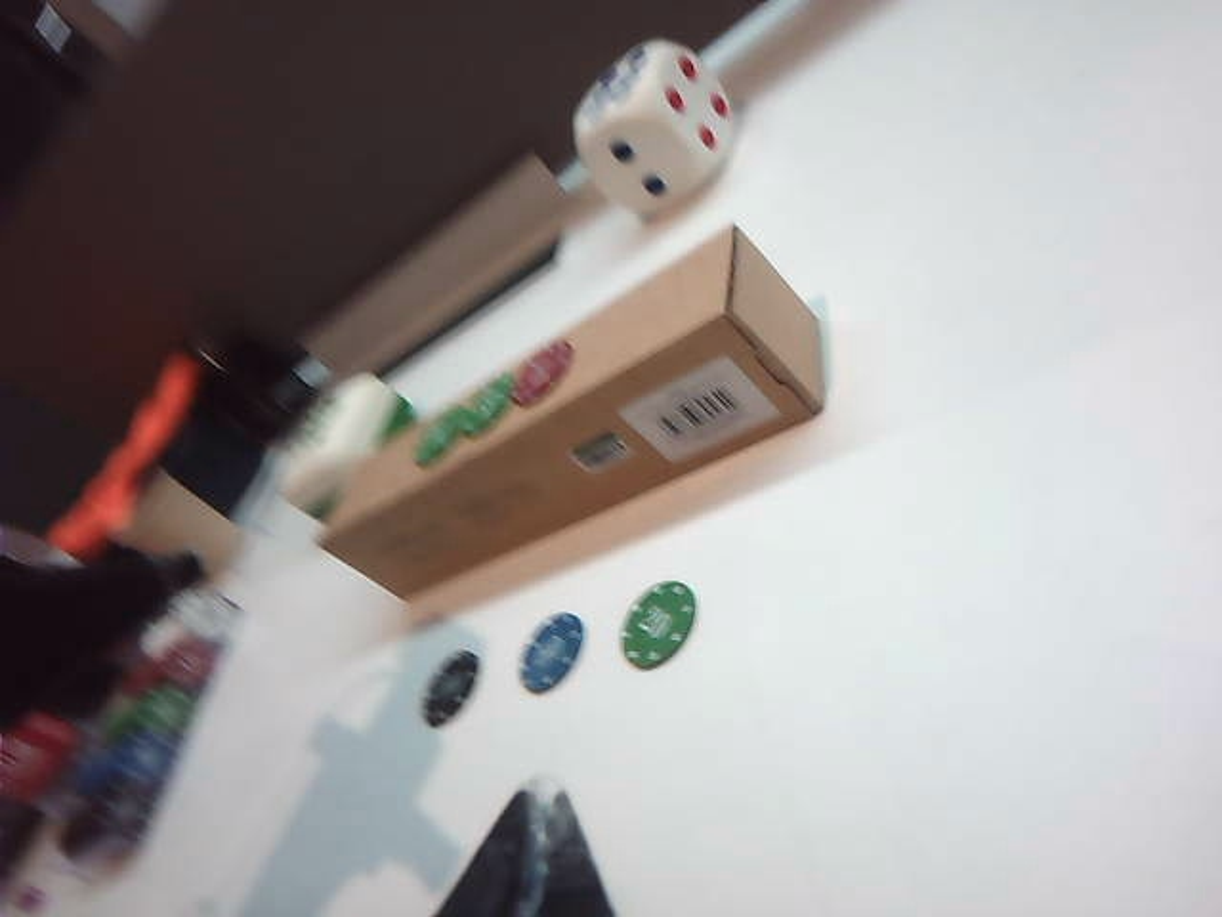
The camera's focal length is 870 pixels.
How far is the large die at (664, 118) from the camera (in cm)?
58.0
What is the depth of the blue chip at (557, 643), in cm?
38.6
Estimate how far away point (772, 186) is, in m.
0.526
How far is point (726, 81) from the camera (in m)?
0.679
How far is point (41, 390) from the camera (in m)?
1.097
